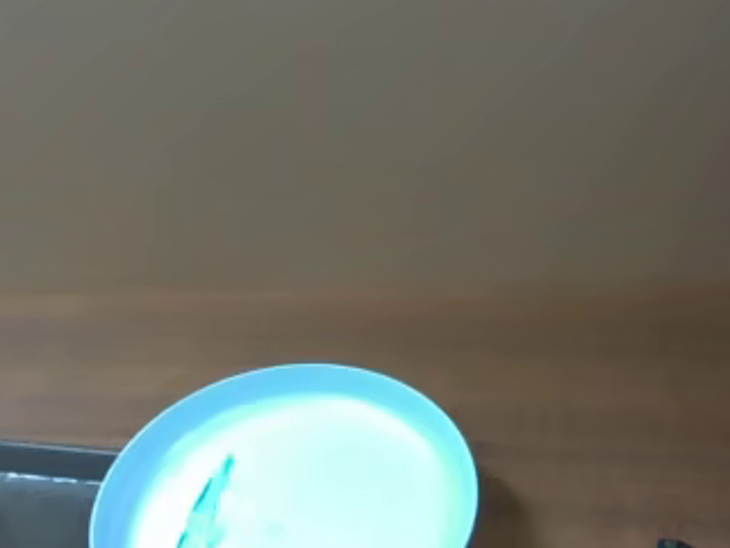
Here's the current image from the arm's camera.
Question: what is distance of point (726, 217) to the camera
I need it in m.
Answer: 0.577 meters, roughly.

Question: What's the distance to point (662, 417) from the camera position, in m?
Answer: Around 0.439 meters.

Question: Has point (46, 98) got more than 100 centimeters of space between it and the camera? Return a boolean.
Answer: false

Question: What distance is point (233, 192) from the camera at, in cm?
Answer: I'd say 61.2 centimeters.

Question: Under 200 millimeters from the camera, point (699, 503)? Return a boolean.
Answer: false

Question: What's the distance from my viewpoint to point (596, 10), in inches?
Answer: 20.8 inches, roughly.

